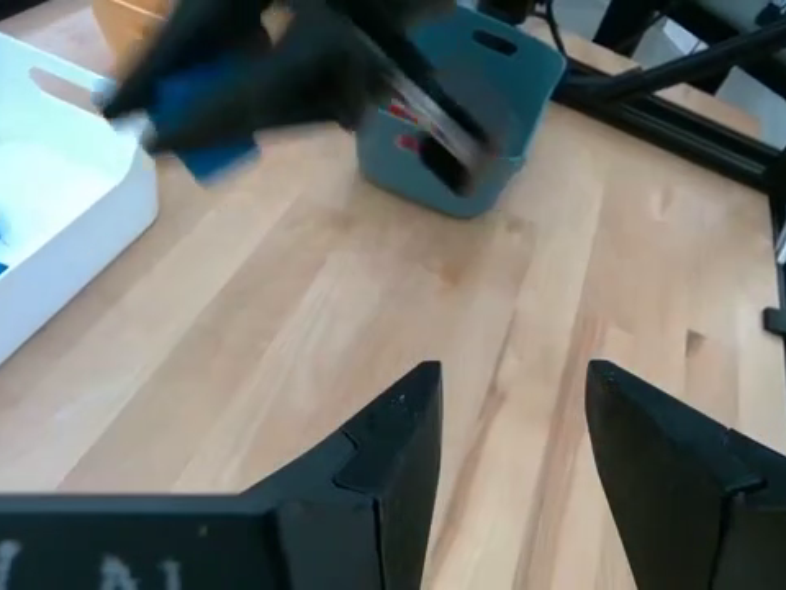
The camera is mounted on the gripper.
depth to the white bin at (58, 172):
36.1 cm.
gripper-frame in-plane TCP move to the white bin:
Left: 28.8 cm, up: 1.4 cm.
